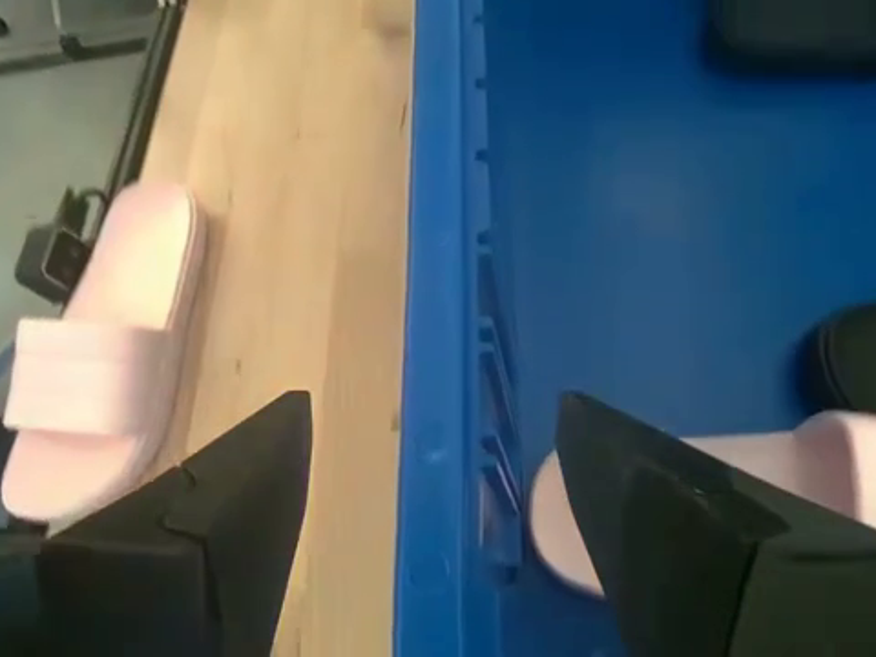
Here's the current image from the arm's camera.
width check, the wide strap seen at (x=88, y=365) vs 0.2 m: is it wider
No.
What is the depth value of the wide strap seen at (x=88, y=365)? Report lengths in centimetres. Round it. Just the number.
38
